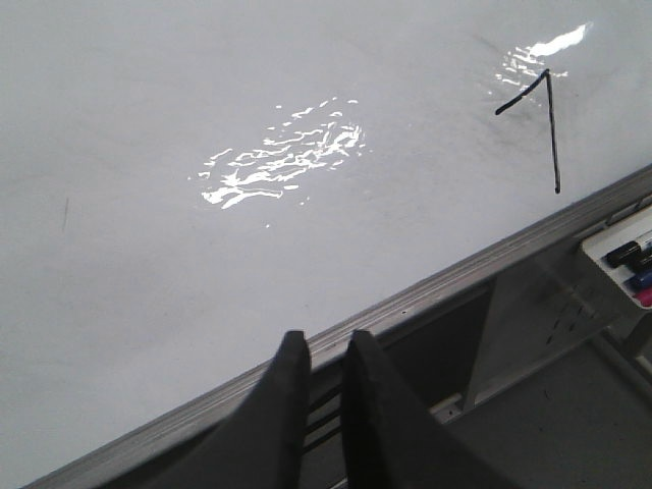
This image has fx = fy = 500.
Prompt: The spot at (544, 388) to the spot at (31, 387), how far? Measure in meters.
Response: Just about 1.106 m.

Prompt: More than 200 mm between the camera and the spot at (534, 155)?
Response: Yes

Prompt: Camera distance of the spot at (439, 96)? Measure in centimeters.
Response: Its depth is about 31.5 cm.

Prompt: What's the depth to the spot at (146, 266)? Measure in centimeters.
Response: Estimated at 27.2 cm.

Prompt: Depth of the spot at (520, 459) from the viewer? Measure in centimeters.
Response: That's 102.7 cm.

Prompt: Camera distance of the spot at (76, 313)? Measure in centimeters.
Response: Around 26.4 cm.

